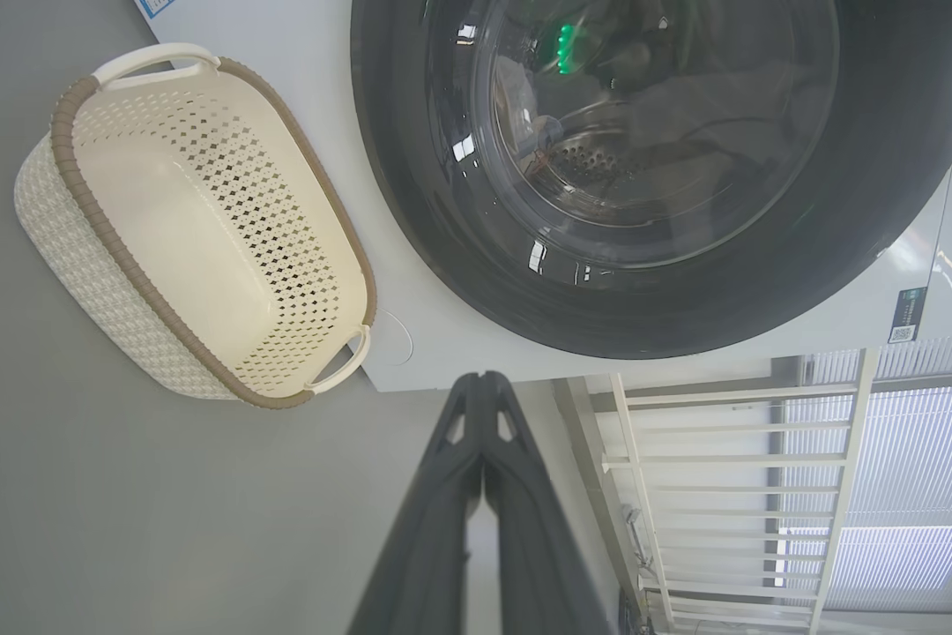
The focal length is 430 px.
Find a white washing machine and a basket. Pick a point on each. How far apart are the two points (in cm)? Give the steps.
White washing machine: pixel (680, 146), depth ~ 39.4 cm
Basket: pixel (186, 223), depth ~ 43.4 cm
Difference in the image plane ~ 48.9 cm
Depth difference = 43.4 - 39.4 = 4.0 cm
Straight-line distance = sqrt(difference in the image plane**2 + depth difference**2) = sqrt(48.9**2 + 4.0**2) = 49.1 cm
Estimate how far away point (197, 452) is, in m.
0.404
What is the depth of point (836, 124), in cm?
31.6
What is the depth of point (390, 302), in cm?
52.6
